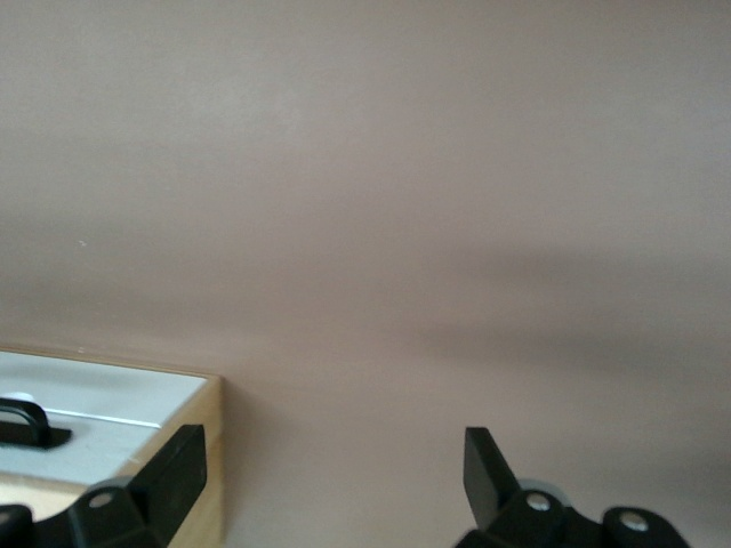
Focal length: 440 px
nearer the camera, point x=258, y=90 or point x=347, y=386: point x=258, y=90
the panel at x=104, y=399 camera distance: 449 mm
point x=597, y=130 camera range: 412 mm
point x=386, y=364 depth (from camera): 492 mm
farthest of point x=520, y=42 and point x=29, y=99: point x=29, y=99
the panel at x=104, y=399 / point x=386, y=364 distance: 295 mm
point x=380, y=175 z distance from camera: 444 mm
